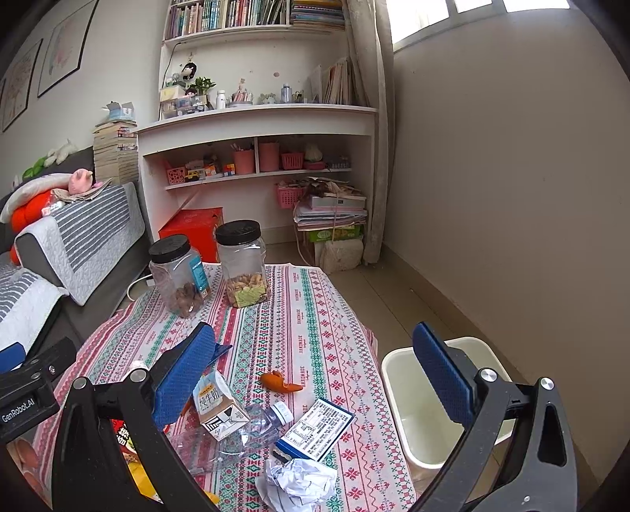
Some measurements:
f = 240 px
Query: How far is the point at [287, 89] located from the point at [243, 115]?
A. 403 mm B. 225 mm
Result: A. 403 mm
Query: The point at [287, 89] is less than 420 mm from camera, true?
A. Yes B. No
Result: B. No
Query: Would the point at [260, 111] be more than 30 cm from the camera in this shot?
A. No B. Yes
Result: B. Yes
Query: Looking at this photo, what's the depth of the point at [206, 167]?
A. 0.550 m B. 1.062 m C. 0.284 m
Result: B. 1.062 m
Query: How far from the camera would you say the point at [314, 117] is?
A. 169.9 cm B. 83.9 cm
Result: B. 83.9 cm
